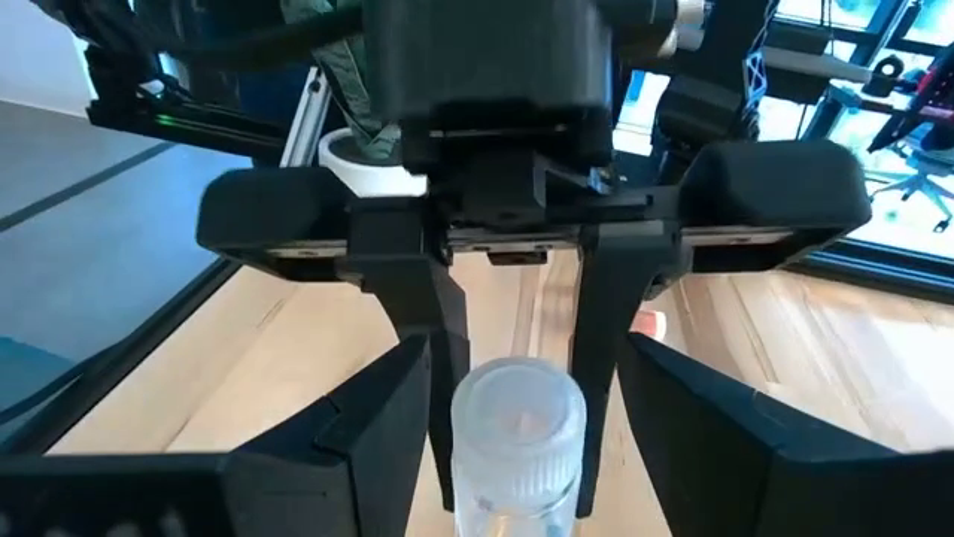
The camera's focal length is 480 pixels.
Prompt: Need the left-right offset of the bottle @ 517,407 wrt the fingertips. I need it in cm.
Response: Left by 0.3 centimetres.

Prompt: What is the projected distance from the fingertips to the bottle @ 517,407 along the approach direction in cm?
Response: 0.7 centimetres.

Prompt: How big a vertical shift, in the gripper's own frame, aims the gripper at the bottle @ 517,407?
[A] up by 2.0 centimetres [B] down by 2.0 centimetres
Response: [B]

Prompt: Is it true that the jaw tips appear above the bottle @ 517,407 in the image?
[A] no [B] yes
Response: [B]

